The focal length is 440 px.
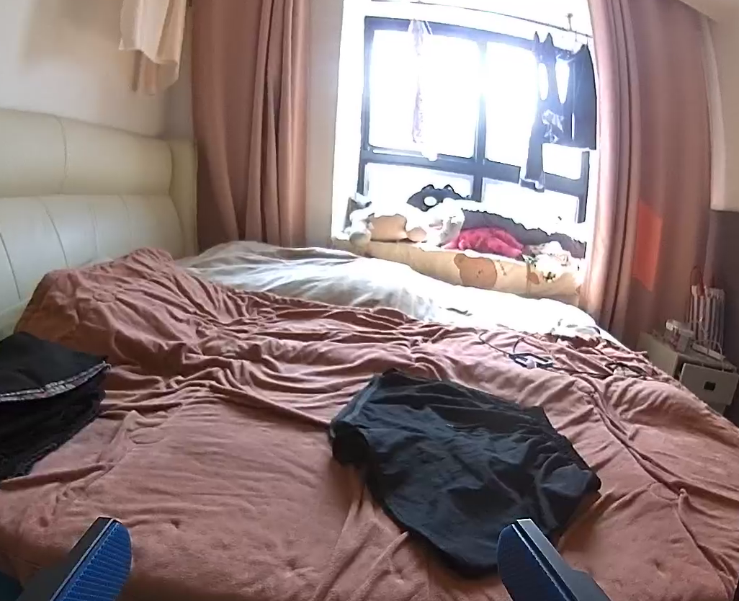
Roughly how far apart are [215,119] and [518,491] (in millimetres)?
1850

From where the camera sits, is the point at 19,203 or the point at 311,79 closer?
the point at 19,203

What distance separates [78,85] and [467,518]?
5.399 feet

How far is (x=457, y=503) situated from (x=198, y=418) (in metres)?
0.39

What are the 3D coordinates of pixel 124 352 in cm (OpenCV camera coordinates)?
(-44.9, 8.1, 72.2)

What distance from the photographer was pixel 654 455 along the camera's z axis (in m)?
0.63

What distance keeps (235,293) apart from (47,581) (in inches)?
46.81

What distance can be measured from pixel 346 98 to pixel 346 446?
1.79 metres

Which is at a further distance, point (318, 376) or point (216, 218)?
point (216, 218)

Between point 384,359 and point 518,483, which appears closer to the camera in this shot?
point 518,483

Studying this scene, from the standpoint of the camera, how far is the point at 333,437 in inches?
22.42

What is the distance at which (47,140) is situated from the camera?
0.94 m

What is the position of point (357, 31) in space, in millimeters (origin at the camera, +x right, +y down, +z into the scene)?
(-9, -1405, 1987)

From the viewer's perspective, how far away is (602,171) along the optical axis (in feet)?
5.54

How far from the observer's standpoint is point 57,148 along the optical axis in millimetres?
996

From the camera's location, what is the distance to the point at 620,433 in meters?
0.70

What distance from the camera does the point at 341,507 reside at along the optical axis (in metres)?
0.43

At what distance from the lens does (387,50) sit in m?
2.13

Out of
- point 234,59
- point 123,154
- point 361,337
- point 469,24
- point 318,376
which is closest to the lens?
point 318,376

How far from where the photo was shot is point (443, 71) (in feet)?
7.00

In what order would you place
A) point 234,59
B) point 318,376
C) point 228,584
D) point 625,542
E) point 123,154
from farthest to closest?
1. point 234,59
2. point 123,154
3. point 318,376
4. point 625,542
5. point 228,584

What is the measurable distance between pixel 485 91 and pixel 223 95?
1303mm

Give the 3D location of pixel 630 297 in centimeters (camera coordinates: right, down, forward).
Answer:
(121.4, -7.0, 180.6)
